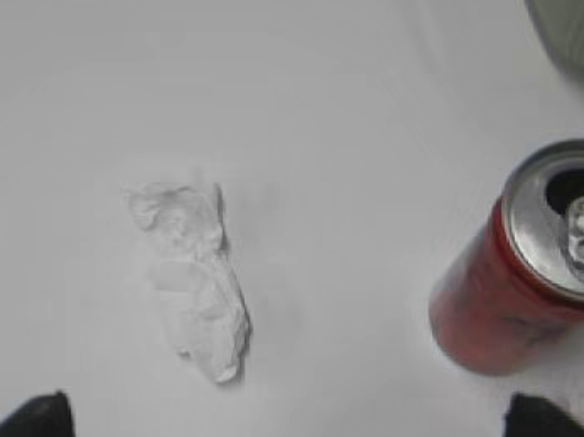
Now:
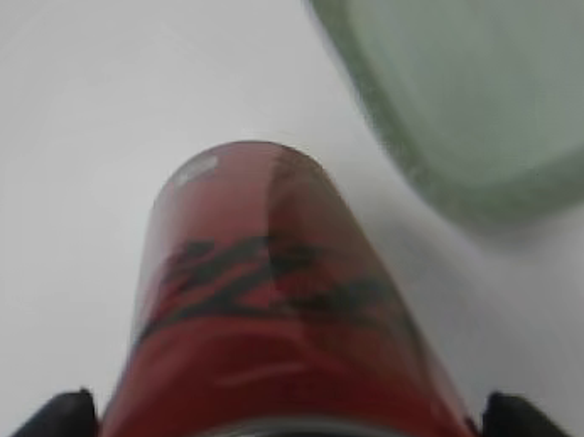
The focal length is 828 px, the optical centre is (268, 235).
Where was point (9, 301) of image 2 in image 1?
[192, 44]
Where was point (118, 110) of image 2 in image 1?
out of view
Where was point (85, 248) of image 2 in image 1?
[269, 23]
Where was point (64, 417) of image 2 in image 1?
on the gripper
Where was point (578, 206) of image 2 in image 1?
out of view
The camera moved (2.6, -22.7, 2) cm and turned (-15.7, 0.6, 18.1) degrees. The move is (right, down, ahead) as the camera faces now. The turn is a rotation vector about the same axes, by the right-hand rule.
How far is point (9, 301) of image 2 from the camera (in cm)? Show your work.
Match in image 1: (192, 44)
Lens distortion: small
With the camera's turn undone = (192, 44) rotated by (15.7, -0.6, -18.1) degrees = (75, -174)
Parallax in y = -174 - 301 = -475 px
Pixels from centre = -174 - 235 = -409 px
Depth = (focal length * move down - pixels from centre * move ahead) / parallax = (828 * (-22.7) - (-409) * 2) / (-475) = (-18795.6 - (-818)) / (-475) = -17977.6 / (-475) = 37.8 cm
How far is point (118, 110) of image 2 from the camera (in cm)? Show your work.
Match in image 1: out of view, so can't triangulate
Estimated depth ≈ 37.7 cm
